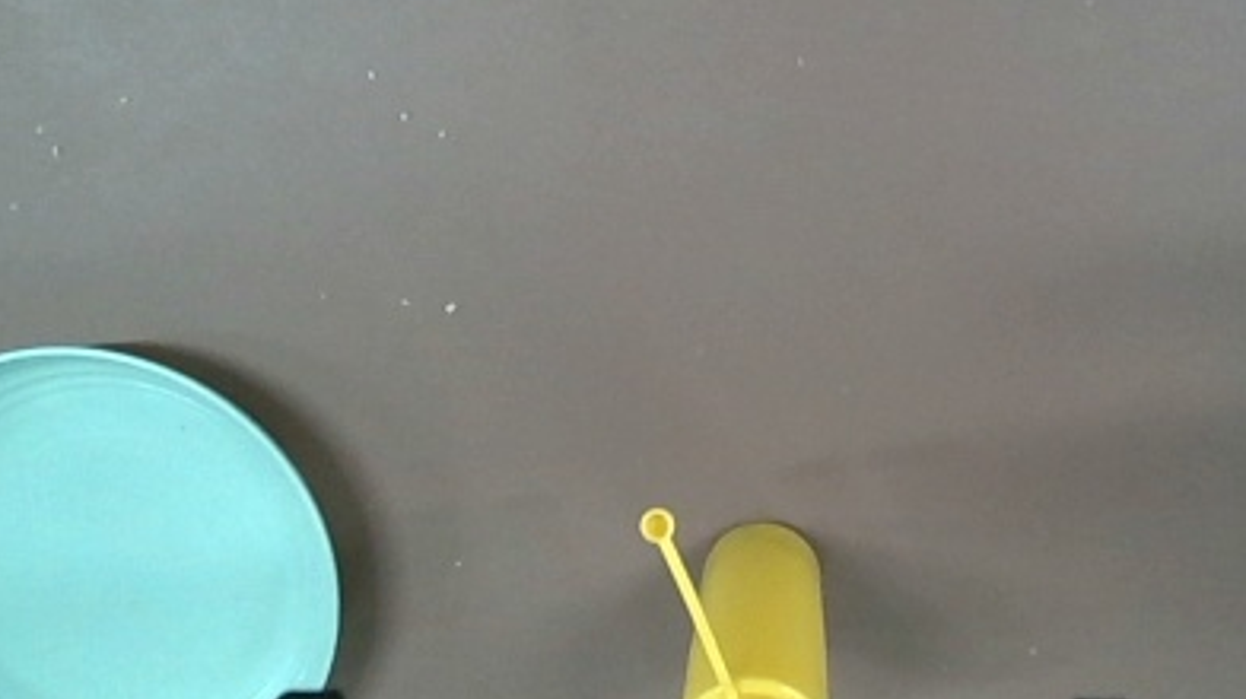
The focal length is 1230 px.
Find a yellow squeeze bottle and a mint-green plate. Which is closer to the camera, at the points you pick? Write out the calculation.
Yellow squeeze bottle: at (754, 694), depth: about 37.1 cm
Mint-green plate: at (84, 567), depth: about 49.9 cm
Comparison: 37.1 < 49.9
Closer: yellow squeeze bottle
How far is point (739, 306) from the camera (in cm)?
48.9
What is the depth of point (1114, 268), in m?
0.487
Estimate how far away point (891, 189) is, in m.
0.482
